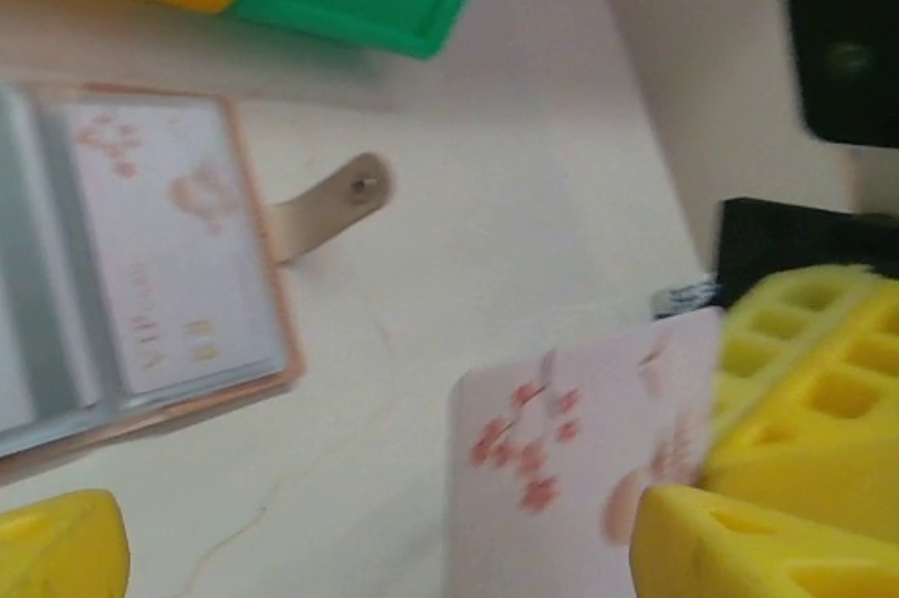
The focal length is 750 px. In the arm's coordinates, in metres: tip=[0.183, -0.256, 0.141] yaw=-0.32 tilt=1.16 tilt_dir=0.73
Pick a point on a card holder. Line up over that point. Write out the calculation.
Card holder: pixel (10, 268)
Spot straight below the gripper: (377, 525)
Error right in the picture ≈ -0.011 m
Error up in the picture ≈ 0.069 m
Picture right, in the arm's axes = (cos(yaw), sin(yaw)) = (cos(-0.32), sin(-0.32)) = (0.949, -0.315)
Picture up, in the arm's axes = (-sin(yaw), cos(yaw)) = (0.315, 0.949)
Move = error right × picture right + error up × picture up = -0.011 × (0.949, -0.315) + 0.069 × (0.315, 0.949) = (0.011, 0.069) m
Goal = tip + move = (0.183, -0.256) + (0.011, 0.069) = (0.194, -0.187) m
Distance to move = √(0.011² + 0.069²) = 0.070 m
Lined up to begin with (within 0.02 m)? 0.070 ≥ 0.02, so no
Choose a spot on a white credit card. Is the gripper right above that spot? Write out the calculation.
White credit card: pixel (172, 236)
Spot straight below the gripper: (377, 525)
Error right in the picture ≈ 0.034 m (measured in the arm's xy plane; from this camera angle, the point appears left of the landing spot)
Error up in the picture ≈ 0.095 m
Picture right, in the arm's axes = (cos(yaw), sin(yaw)) = (cos(-0.32), sin(-0.32)) = (0.949, -0.315)
Picture up, in the arm's axes = (-sin(yaw), cos(yaw)) = (0.315, 0.949)
Move = error right × picture right + error up × picture up = 0.034 × (0.949, -0.315) + 0.095 × (0.315, 0.949) = (0.062, 0.079) m
Goal = tip + move = (0.183, -0.256) + (0.062, 0.079) = (0.245, -0.177) m
Distance to move = √(0.062² + 0.079²) = 0.100 m
Lined up (within 0.02 m)? 0.100 ≥ 0.02, so no
